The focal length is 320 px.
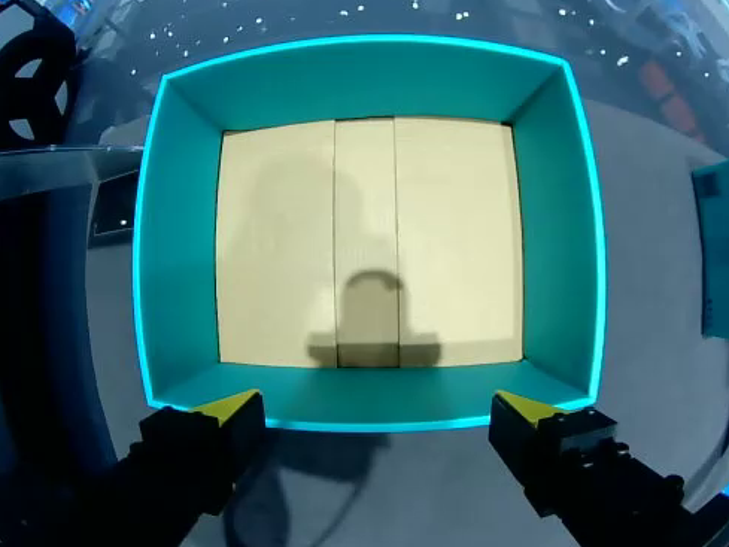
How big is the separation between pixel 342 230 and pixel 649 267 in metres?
0.433

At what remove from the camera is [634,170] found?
0.320 m

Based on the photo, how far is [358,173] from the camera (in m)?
0.334

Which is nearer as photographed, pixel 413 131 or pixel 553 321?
pixel 553 321

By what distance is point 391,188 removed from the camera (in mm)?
333

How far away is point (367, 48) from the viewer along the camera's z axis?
0.690ft

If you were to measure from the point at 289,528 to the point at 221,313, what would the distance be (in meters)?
0.322

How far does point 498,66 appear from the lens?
0.714ft

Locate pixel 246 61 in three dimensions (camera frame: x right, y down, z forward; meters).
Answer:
(-0.105, -0.181, 0.213)

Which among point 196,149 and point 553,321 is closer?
point 553,321

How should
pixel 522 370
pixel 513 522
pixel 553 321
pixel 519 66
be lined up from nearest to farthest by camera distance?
pixel 519 66, pixel 553 321, pixel 522 370, pixel 513 522

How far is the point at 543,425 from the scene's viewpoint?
0.066 meters

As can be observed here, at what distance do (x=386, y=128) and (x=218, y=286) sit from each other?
264 mm

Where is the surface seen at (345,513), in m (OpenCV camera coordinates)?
(-0.034, 0.319, 0.333)

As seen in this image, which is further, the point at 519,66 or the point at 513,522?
the point at 513,522

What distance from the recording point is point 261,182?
34.0 cm

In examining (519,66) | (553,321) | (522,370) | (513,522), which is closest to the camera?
(519,66)

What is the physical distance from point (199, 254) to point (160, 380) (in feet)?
0.466

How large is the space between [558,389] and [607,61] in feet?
1.762

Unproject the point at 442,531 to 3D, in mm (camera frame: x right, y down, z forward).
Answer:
(100, 364, 325)

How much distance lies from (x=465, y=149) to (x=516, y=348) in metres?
0.235

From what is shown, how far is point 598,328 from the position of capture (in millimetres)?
189

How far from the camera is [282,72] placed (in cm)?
23.7
